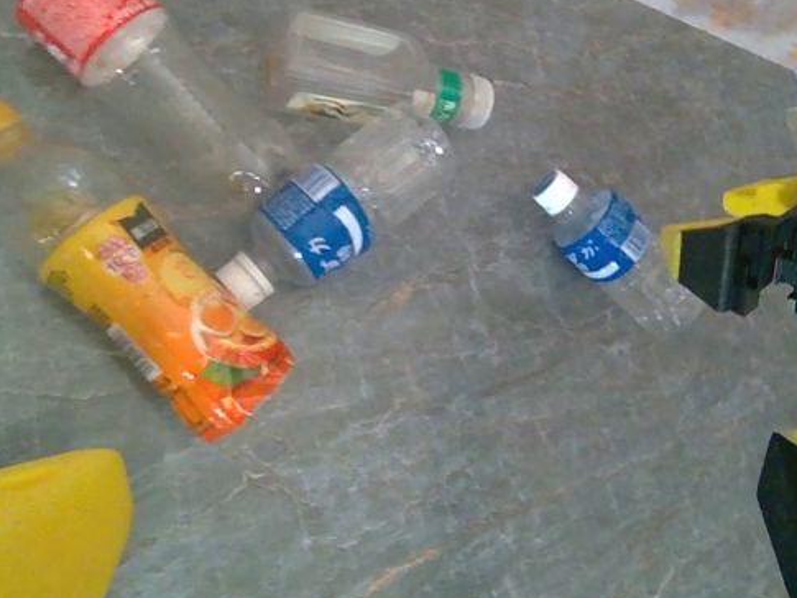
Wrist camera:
### Would a gripper nudging the white cap near x=242, y=278 straight to the image's closest side edge push it left or right?
left

### Supposing the image were spun a quarter turn four times, would the orange juice bottle near x=97, y=242 lie to the left or right of the white cap near x=242, y=278?
left

### A guess about which side of the white-capped bottle near x=600, y=234 the orange juice bottle near x=97, y=242 is on turned out correct. Which side was guessed, left or right?
left

### If both were the same real size, which would look smaller in the photo: the orange juice bottle near x=97, y=242 or the white-capped bottle near x=600, y=234?
the white-capped bottle

### Turn this picture through a full turn: is the white-capped bottle near x=600, y=234 then on the right or left of it?
right

### Does `assert z(the orange juice bottle near x=97, y=242) >= z(the white-capped bottle near x=600, y=234)` pass, with z the distance along the camera's optical axis?
no

